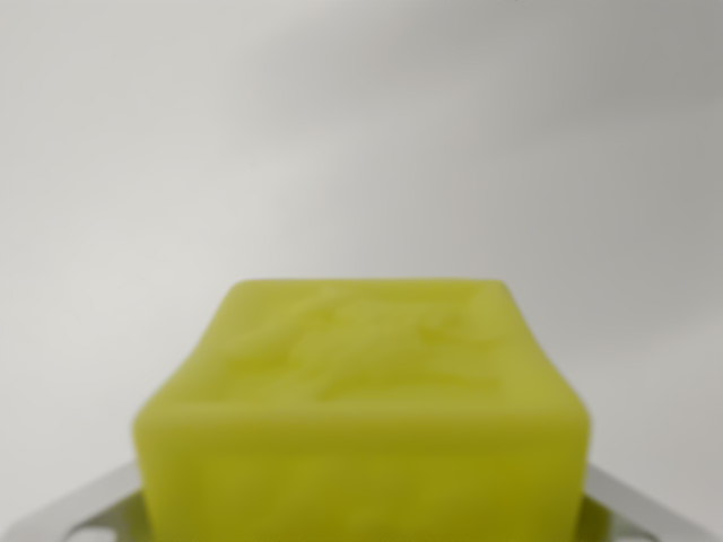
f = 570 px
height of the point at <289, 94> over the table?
0.0 cm

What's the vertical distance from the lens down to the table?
28.4 cm

